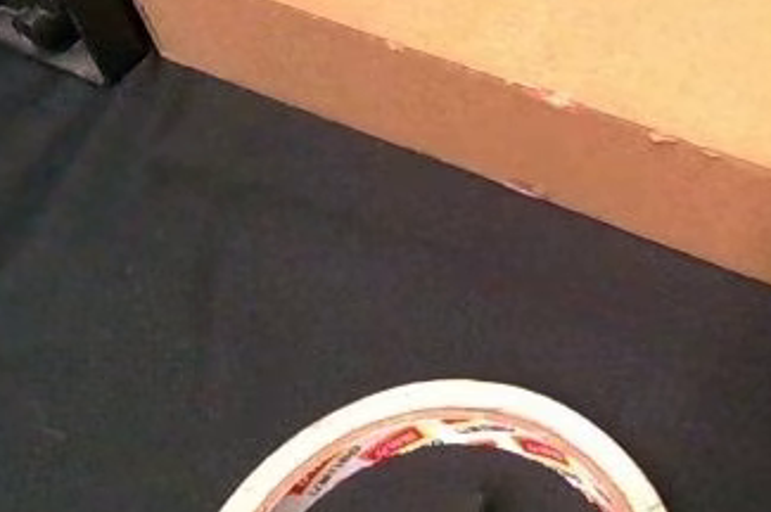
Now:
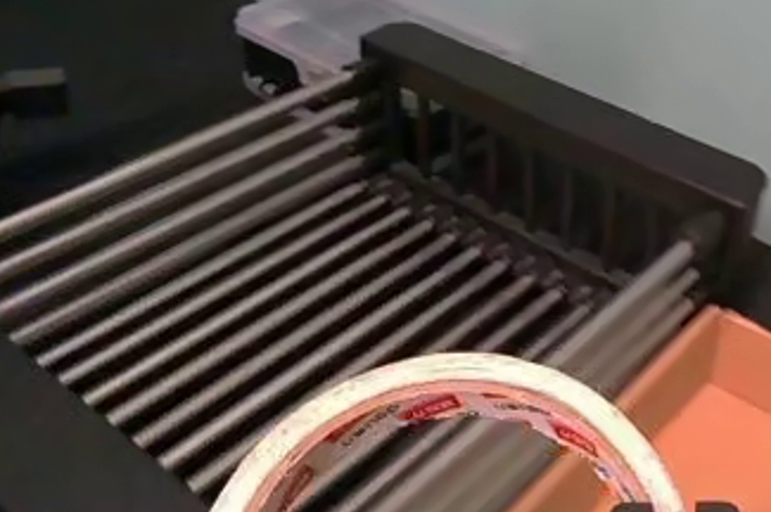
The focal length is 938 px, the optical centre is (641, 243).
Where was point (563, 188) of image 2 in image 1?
out of view
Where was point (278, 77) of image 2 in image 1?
out of view
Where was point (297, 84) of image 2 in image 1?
out of view
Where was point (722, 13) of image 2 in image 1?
out of view
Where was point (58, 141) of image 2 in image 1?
out of view
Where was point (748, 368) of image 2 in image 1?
out of view
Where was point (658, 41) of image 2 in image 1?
out of view
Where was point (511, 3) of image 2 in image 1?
out of view
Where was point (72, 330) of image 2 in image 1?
out of view
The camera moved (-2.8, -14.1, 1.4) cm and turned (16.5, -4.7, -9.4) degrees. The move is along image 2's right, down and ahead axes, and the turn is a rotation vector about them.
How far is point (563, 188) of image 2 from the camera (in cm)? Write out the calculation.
Same point in image 1: out of view, so can't triangulate
Depth by eye: about 42.7 cm
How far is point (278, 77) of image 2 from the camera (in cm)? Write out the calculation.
Same point in image 1: out of view, so can't triangulate
Depth by eye: about 54.6 cm
